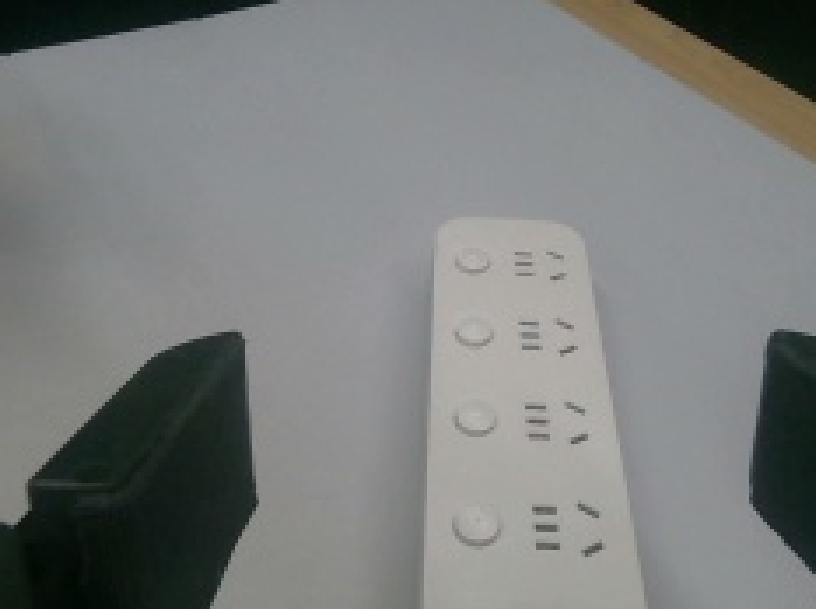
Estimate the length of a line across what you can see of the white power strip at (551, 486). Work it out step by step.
True span ≈ 6.5 cm
Edge pixels: (429, 481), (624, 490)
Span in pixels = sqrt((624 - 429)^2 + (490 - 481)^2) = 195 px
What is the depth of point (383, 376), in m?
0.322
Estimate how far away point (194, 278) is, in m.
0.357
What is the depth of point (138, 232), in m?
0.378
